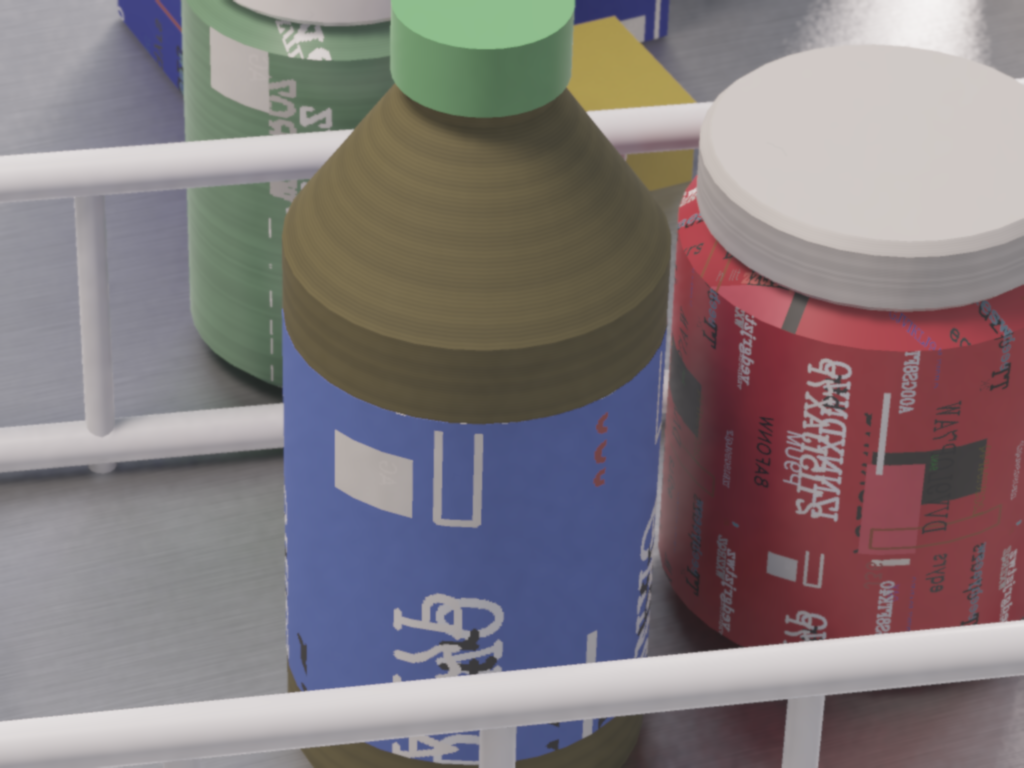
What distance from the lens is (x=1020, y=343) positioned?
26.87 inches

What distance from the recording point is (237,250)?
2.536ft

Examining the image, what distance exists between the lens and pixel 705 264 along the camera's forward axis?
2.267ft

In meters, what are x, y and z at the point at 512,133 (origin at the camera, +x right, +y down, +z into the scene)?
(0.000, -0.041, 0.627)

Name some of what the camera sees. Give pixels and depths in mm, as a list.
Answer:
- bottle [472,386]: 633 mm

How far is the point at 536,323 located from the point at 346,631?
0.077m

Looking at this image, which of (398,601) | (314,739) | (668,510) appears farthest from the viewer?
(668,510)

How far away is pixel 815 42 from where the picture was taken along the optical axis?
35.85 inches

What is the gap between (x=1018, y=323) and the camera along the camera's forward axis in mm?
680

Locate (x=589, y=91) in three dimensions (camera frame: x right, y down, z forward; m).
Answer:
(0.017, -0.065, 0.852)

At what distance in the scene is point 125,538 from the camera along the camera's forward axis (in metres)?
0.755

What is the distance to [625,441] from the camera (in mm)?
655

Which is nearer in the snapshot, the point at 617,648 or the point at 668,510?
the point at 617,648

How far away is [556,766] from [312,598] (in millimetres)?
54

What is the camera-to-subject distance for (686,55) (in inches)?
35.61

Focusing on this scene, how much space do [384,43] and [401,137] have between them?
11.2cm

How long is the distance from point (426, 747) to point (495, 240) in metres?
0.104

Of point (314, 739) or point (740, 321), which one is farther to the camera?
point (740, 321)
